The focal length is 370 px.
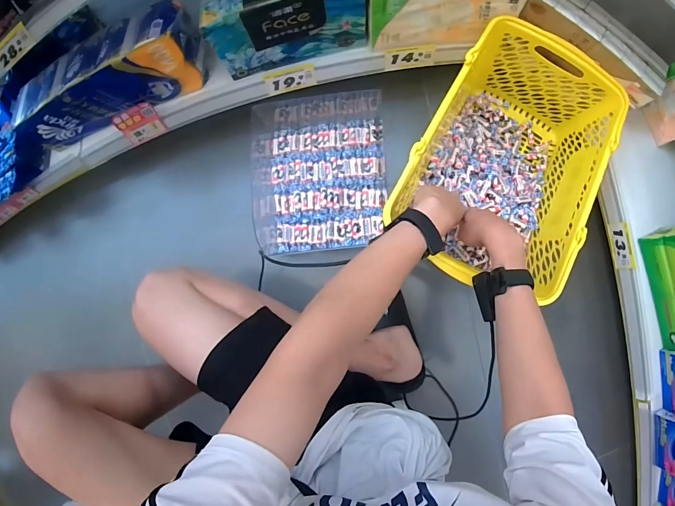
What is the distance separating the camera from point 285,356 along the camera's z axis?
301 mm

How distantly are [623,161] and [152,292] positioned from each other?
919 mm

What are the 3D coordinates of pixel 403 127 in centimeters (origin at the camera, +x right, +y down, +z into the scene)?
(14.1, -29.3, 82.5)

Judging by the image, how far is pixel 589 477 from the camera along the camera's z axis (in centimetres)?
24.0

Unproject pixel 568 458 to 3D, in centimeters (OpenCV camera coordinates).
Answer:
(20.3, 19.6, 26.0)

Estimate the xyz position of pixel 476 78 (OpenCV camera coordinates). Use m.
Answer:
(0.284, -0.395, 0.725)

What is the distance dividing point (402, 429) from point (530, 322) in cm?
21.3

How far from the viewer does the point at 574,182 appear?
0.58m

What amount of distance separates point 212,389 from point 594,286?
0.85 metres

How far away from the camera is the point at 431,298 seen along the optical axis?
787 mm

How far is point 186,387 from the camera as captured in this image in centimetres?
57.1

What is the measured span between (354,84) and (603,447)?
1126mm

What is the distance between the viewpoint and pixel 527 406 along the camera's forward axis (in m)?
0.34

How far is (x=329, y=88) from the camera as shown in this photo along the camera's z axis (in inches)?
30.28

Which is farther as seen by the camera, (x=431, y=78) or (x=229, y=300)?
(x=431, y=78)

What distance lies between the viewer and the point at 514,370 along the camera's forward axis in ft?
1.23

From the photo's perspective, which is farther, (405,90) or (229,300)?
(405,90)

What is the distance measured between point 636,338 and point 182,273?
883 millimetres

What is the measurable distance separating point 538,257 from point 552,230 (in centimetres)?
5.6

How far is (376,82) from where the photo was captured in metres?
0.77
